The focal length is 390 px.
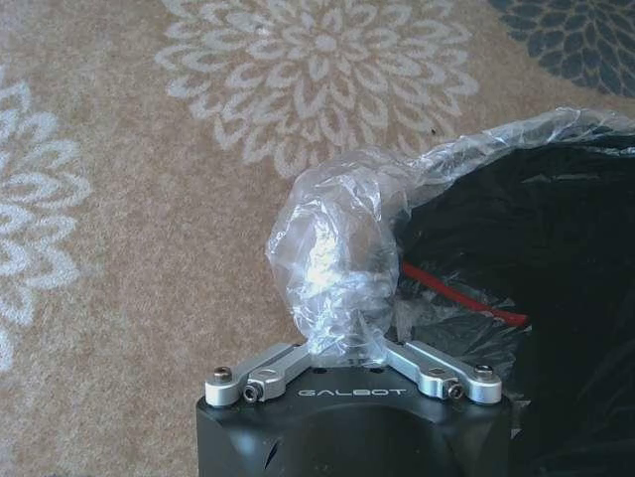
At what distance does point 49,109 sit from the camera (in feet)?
1.53

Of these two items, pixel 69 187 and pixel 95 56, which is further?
pixel 95 56

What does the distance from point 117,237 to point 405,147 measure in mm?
371

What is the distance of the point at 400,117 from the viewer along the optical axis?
1.755 feet

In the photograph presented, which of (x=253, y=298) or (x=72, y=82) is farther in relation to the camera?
(x=72, y=82)

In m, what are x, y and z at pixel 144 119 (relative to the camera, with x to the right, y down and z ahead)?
(-0.216, -0.154, 0.481)

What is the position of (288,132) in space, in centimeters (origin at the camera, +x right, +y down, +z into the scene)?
(-3.9, -14.3, 50.3)

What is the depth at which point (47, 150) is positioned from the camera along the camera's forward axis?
0.45 meters

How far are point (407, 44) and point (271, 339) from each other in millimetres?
465

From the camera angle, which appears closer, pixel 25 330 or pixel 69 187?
pixel 25 330

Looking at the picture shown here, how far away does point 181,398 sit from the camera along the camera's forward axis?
394 mm

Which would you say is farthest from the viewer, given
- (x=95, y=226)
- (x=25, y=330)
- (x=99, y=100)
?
(x=99, y=100)

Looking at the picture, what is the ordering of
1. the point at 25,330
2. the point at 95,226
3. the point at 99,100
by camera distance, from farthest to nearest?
the point at 99,100 > the point at 95,226 > the point at 25,330

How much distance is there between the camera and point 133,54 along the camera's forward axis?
19.98 inches

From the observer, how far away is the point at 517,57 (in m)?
0.60

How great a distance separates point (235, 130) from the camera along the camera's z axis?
494 millimetres

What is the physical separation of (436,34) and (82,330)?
0.62 m

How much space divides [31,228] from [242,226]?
0.23 metres

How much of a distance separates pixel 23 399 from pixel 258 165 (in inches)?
13.49

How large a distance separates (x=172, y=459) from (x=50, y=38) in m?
0.53

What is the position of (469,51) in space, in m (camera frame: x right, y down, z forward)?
(0.230, -0.293, 0.589)

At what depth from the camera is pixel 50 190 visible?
43.9 centimetres

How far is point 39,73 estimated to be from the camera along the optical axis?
0.48m
